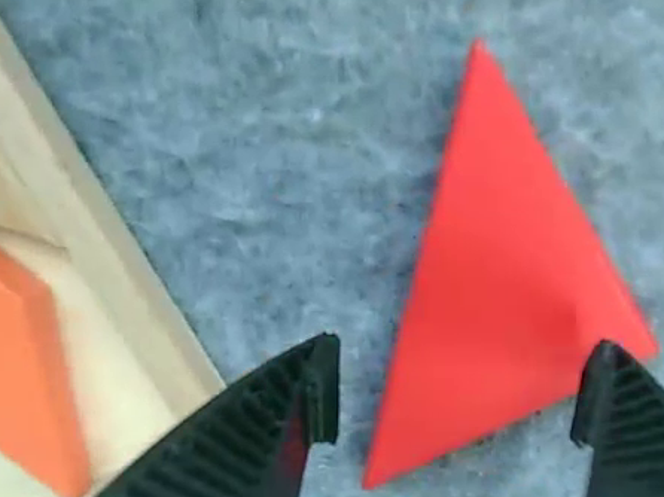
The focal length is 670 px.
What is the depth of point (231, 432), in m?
0.096
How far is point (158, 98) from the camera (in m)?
0.132
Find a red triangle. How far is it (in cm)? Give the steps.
Pixel: (518, 287)
Opposite edges: (418, 263), (644, 320)
Size in pixels = √((644 - 418)² + (320 - 263)²) = 233 px
True size ≈ 4.4 cm
Depth = focal length × true size / size in pixels = 670 × 4.4 / 233 = 12.7 cm
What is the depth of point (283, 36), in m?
0.126
